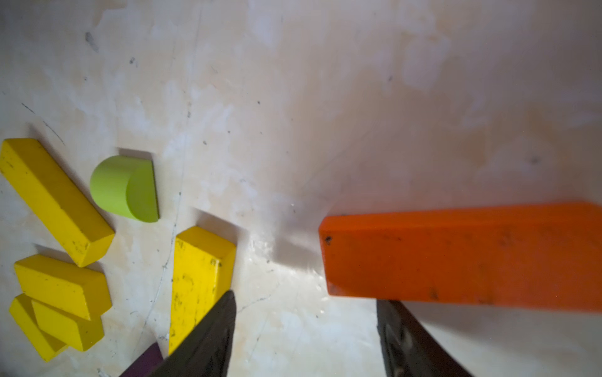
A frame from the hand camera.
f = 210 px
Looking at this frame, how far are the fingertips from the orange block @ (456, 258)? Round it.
0.06 m
